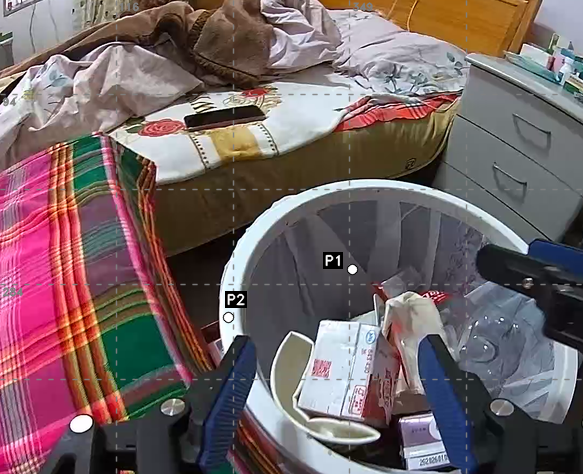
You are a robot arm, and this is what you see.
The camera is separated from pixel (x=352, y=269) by three hundred eight millimetres.
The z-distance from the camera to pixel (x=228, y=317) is one hundred seventy-two millimetres.
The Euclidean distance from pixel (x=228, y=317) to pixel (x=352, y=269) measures one hundred sixty-four millimetres.
